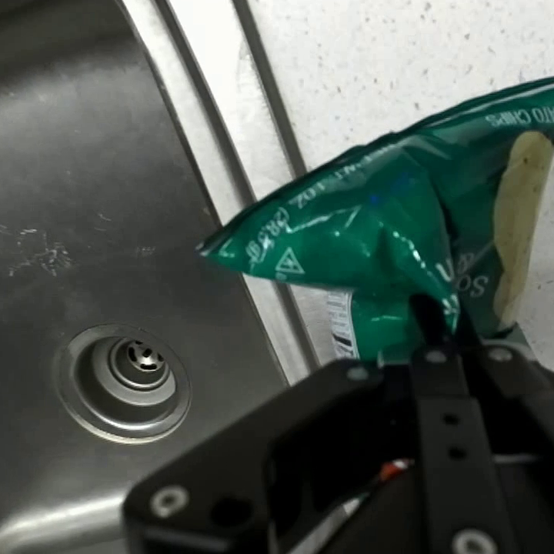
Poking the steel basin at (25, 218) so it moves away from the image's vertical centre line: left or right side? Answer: Right.
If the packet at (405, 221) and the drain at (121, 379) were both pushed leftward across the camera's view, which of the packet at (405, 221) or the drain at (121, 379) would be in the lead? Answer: The drain.
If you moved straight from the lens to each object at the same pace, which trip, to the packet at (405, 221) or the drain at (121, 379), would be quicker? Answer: The packet.
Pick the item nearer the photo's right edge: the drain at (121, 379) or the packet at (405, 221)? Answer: The packet.
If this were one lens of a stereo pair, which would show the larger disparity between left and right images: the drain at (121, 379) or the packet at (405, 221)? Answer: The packet.
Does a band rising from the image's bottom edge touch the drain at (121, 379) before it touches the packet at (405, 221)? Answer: Yes.
